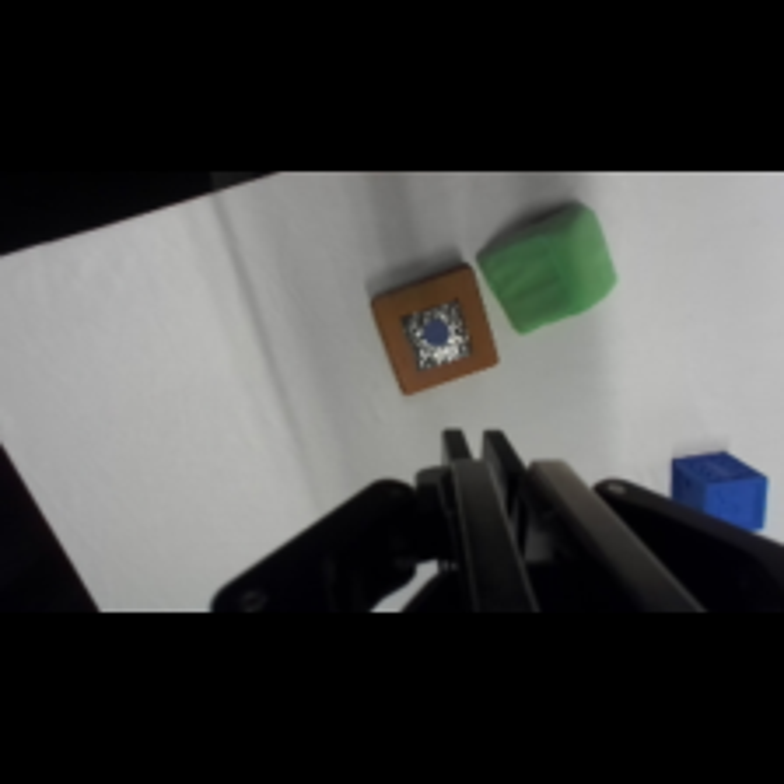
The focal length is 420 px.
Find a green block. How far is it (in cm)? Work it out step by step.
Position in the image: (558, 267)
Edges: (531, 228), (573, 313)
Size in pixels = √((573 - 531)² + (313 - 228)²) = 95 px
Actual size ≈ 7.7 cm
Distance from the camera = focal length × actual size / size in pixels = 420 × 7.7 / 95 = 34.0 cm
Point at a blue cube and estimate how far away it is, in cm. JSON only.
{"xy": [726, 488], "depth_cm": 39.5}
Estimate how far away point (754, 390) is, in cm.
41.9
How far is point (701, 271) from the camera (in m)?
0.386
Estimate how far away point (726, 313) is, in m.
0.397
